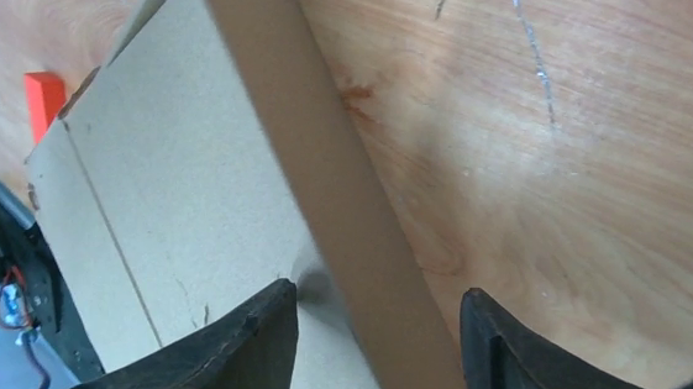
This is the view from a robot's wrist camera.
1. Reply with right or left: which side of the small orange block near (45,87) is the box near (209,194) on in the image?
right
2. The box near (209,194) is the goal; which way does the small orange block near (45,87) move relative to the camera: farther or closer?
closer
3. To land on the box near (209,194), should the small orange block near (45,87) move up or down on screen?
down
